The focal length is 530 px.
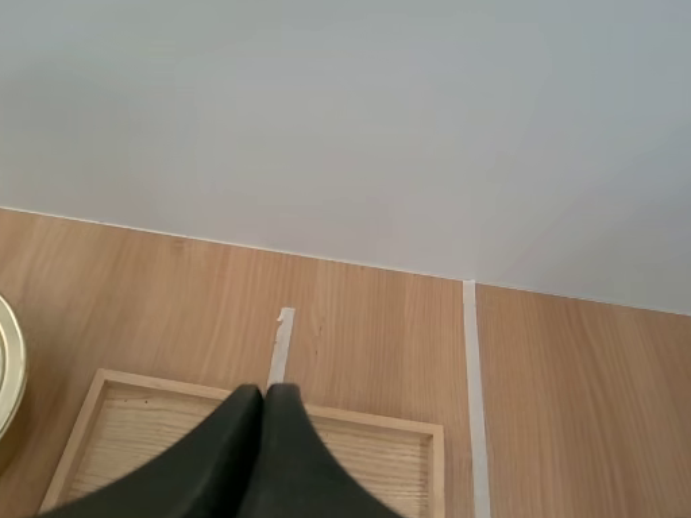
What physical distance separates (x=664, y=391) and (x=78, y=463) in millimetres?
473

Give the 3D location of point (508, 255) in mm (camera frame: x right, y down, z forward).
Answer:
(143, -3, 466)

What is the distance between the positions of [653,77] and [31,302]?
19.03 inches

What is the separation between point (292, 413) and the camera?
0.101 meters

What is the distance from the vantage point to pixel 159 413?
0.379m

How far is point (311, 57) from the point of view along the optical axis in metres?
0.326

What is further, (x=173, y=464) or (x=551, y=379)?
(x=551, y=379)

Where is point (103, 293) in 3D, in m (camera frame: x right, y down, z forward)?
(-0.209, 0.030, 0.441)

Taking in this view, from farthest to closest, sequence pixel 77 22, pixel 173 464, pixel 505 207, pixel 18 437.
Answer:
pixel 505 207 > pixel 18 437 > pixel 77 22 > pixel 173 464

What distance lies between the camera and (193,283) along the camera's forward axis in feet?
1.505

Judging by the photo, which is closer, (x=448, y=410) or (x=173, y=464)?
(x=173, y=464)

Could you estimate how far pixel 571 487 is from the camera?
1.307ft

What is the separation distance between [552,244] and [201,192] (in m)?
0.300

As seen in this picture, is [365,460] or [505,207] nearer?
[365,460]

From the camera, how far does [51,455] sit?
36.0cm

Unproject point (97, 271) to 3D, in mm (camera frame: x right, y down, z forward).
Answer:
(-219, 11, 453)

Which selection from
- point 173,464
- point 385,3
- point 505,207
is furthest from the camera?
point 505,207

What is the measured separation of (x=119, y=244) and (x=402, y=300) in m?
0.264

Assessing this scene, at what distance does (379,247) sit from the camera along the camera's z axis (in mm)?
474

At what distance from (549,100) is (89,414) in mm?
376

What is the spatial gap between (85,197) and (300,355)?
0.237 meters

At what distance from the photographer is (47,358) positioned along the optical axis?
401mm

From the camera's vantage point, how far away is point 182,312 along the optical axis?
44.1 centimetres
